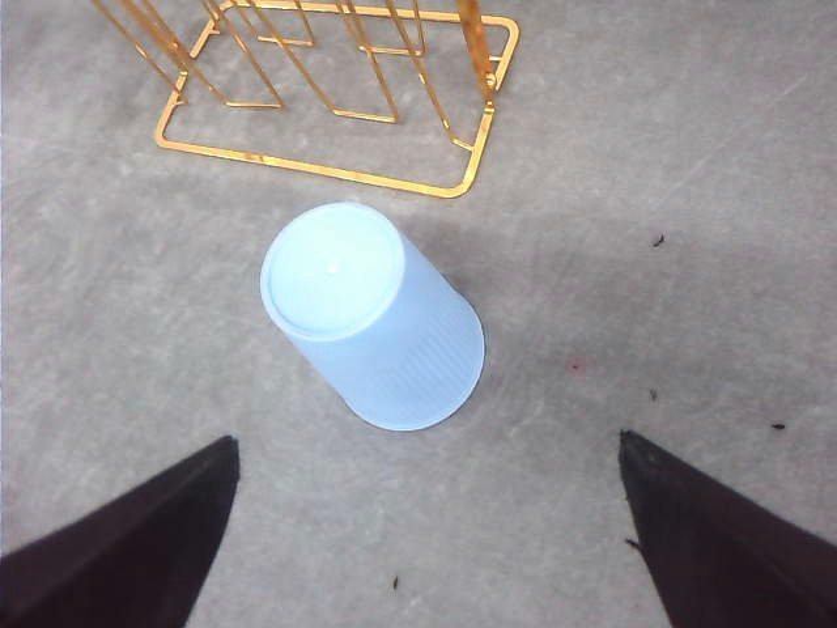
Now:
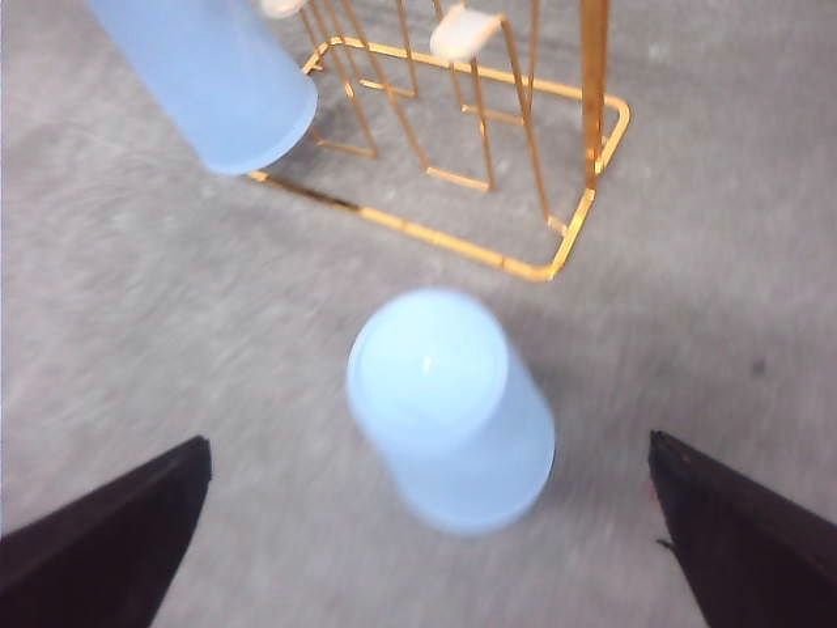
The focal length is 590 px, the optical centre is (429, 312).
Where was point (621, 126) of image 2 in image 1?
[512, 43]
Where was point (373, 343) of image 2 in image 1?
[281, 259]
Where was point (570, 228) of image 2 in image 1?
[476, 145]
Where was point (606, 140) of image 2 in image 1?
[497, 59]
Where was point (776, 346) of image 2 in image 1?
[671, 220]
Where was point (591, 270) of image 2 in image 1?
[499, 181]
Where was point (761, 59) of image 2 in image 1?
out of view
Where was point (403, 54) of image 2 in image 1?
[293, 6]
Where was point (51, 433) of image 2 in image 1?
[12, 421]
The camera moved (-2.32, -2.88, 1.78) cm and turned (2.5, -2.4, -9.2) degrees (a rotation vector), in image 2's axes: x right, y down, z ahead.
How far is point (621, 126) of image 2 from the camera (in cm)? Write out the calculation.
Match in image 1: (512, 43)
Lens distortion: small
With the camera's turn undone = (512, 43) rotated by (-2.5, 2.4, 9.2) degrees = (575, 90)
Disparity in x = 575 - 621 = -46 px
Pixels from centre = 575 - 429 = 146 px
Depth = (focal length * move right - pixels from centre * move ahead) / disparity = (590 * (-2.32) - 146 * 1.78) / (-46) = (-1368.8 - 259.88) / (-46) = -1628.68 / (-46) = 35.4 cm
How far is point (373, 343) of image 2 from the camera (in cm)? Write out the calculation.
Match in image 1: (281, 259)
Lens distortion: small
With the camera's turn undone = (281, 259) rotated by (-2.5, 2.4, 9.2) degrees = (316, 264)
Disparity in y = 264 - 343 = -79 px
Pixels from centre = 264 - 312 = -48 px
Depth = (focal length * move down - pixels from centre * move ahead) / disparity = (590 * (-2.88) - (-48) * 1.78) / (-79) = (-1699.2 - (-85.44)) / (-79) = -1613.76 / (-79) = 20.4 cm
